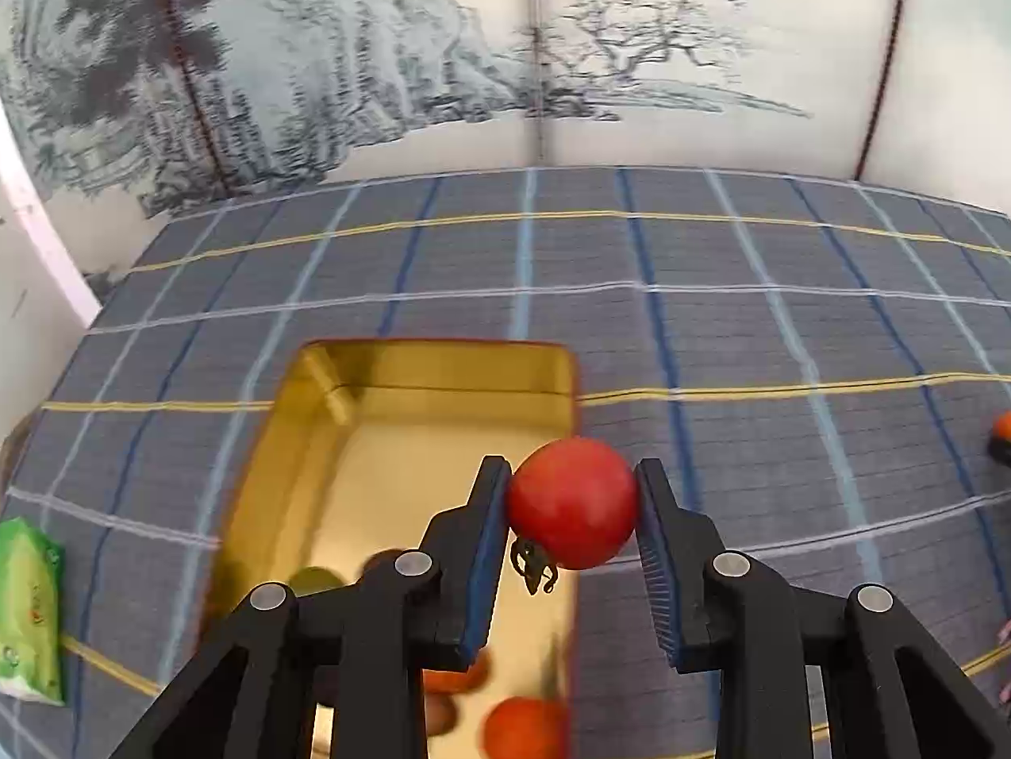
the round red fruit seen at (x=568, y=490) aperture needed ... 1 inch.
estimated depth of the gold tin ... 11 inches.
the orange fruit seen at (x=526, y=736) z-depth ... 6 inches.
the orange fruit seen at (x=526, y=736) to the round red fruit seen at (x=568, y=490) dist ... 5 inches.
